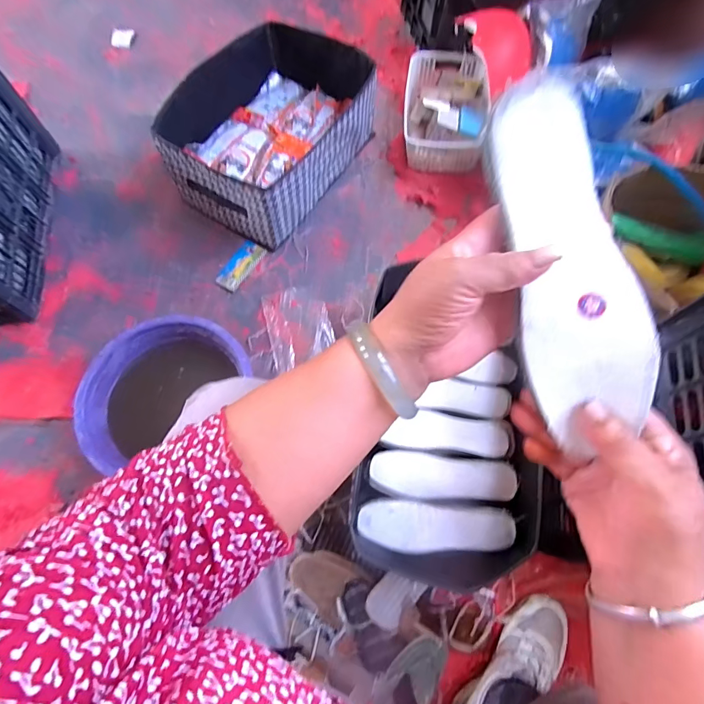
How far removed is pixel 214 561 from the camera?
0.810 feet

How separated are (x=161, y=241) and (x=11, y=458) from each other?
1.725 feet

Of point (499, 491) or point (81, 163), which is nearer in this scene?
point (499, 491)

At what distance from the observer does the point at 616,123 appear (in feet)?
2.459

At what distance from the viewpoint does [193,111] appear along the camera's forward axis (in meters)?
0.925

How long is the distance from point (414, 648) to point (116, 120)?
131.2 centimetres

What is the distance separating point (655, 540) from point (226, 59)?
1120 millimetres

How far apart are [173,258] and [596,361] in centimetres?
91.5

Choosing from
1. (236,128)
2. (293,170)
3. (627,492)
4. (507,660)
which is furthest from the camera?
(236,128)

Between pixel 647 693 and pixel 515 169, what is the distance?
30.4 cm

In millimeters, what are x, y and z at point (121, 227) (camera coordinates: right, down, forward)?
(-535, -288, 989)

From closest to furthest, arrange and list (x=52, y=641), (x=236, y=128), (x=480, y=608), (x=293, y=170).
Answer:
1. (x=52, y=641)
2. (x=480, y=608)
3. (x=293, y=170)
4. (x=236, y=128)

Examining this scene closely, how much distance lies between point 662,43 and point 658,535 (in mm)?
1347

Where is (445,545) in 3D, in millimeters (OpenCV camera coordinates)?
(138, 285, 627)

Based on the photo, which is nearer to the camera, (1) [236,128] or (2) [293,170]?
(2) [293,170]

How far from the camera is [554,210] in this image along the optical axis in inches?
10.15

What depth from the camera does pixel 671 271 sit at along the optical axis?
76.0 centimetres

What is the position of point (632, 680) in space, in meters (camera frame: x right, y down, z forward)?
(0.157, 0.183, 0.238)

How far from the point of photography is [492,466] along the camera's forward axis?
0.680 meters

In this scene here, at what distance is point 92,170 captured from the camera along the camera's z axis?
40.49 inches

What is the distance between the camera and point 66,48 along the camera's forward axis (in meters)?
1.191

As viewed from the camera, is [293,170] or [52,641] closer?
[52,641]

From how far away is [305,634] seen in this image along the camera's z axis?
0.661 m
